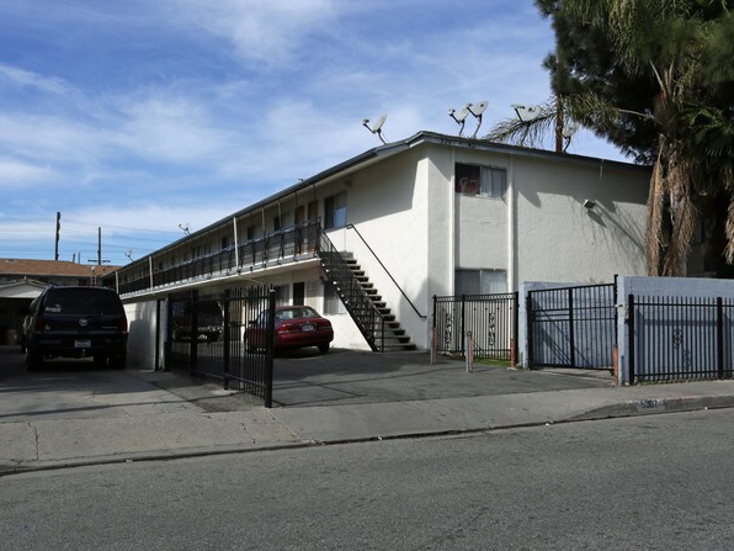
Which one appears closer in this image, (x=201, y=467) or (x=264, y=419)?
(x=201, y=467)

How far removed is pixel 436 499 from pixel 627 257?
2078cm

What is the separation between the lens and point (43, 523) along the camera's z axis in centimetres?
518

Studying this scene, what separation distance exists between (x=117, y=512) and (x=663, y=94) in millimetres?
18294

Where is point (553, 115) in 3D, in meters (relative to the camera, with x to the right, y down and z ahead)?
(5.64, -4.84, 20.84)

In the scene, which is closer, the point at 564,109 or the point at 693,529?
the point at 693,529

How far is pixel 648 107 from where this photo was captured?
22045mm

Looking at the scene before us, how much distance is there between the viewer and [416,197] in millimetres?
20827

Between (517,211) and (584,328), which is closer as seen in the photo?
(584,328)

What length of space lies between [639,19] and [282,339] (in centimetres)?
1244

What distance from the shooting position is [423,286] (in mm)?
20278

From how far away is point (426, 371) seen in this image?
1481 cm

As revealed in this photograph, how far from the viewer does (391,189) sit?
873 inches

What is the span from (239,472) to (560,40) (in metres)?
20.5

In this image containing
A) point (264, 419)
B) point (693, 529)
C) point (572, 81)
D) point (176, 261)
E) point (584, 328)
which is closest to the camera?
point (693, 529)

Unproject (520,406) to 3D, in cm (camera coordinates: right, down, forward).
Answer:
(237, 202, 1064)

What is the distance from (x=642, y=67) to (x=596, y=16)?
7.14 ft

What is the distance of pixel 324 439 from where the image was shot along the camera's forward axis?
27.9 ft

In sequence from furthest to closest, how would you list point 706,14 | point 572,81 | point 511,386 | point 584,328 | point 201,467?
point 572,81
point 706,14
point 584,328
point 511,386
point 201,467

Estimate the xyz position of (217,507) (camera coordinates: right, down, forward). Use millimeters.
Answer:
(-1192, 1845, 5523)

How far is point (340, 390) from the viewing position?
1169cm

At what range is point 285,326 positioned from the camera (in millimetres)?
19452

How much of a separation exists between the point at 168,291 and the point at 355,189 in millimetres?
23128
